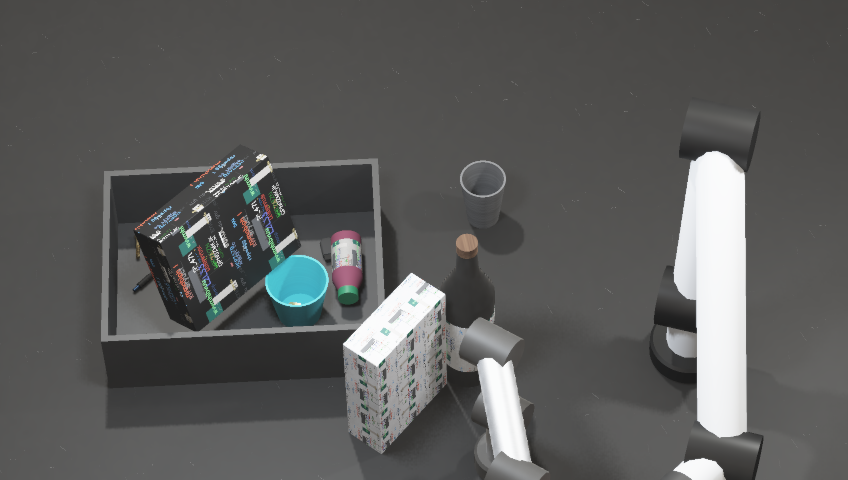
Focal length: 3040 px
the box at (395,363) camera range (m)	4.2
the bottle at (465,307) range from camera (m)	4.2
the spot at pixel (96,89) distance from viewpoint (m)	4.7
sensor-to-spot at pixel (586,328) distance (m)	4.4
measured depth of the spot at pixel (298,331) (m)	4.3
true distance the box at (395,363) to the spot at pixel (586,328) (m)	0.4
